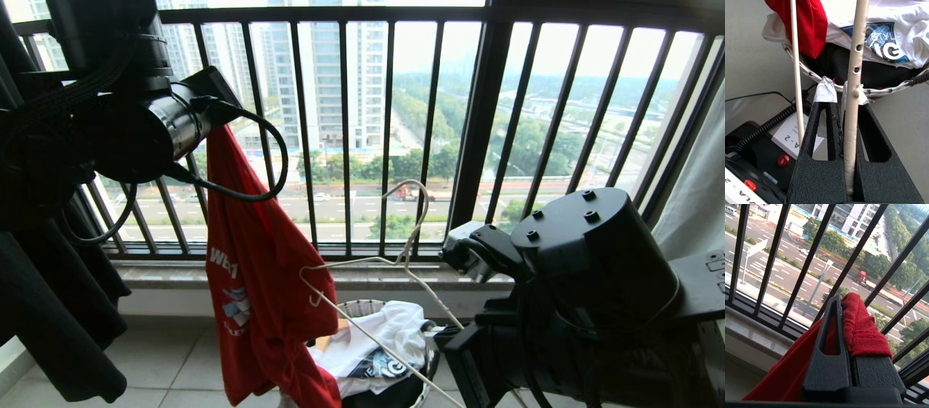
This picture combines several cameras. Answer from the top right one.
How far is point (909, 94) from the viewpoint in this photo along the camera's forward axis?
2.730ft

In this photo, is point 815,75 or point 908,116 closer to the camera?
point 815,75

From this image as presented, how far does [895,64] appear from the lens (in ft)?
1.66

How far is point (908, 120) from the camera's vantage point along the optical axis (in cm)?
82.0

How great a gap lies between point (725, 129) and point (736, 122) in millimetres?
34

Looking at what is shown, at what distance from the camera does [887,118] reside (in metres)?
0.82

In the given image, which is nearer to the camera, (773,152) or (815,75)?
(815,75)

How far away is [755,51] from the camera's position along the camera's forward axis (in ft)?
2.85

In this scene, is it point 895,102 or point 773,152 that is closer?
point 773,152

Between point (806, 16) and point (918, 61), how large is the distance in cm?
24.5

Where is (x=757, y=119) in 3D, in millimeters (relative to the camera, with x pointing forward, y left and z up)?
(589, 172, -43)

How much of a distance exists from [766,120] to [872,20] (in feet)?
1.11

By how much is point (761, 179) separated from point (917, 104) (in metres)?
0.60

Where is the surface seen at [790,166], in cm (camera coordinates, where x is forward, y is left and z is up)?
(57.7, 8.7, -15.5)

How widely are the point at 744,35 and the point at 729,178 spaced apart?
0.66 meters

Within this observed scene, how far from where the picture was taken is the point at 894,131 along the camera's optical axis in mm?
816

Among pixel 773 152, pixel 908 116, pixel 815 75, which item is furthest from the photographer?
pixel 908 116

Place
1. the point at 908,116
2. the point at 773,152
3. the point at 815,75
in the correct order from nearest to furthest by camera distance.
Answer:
the point at 815,75 < the point at 773,152 < the point at 908,116

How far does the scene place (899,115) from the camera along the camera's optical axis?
2.699 feet

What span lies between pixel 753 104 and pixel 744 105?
0.03 m

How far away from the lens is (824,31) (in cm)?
51.6

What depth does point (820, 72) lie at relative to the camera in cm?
56.5

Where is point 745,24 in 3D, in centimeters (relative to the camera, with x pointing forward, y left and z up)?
(88.4, 30.8, 29.2)
